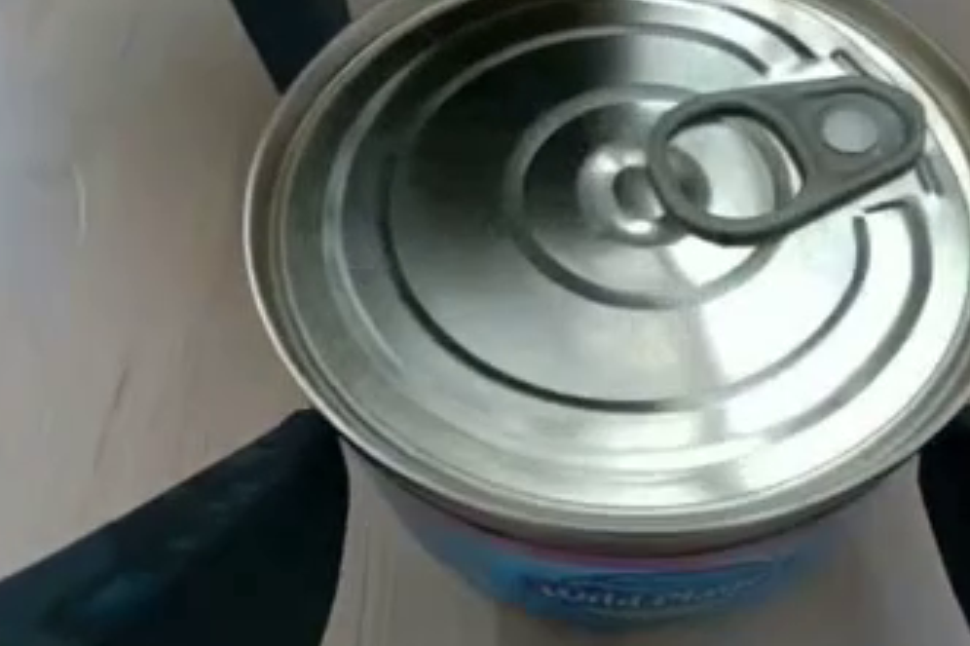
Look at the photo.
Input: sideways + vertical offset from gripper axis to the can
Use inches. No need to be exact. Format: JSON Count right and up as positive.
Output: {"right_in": 0, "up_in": 1}
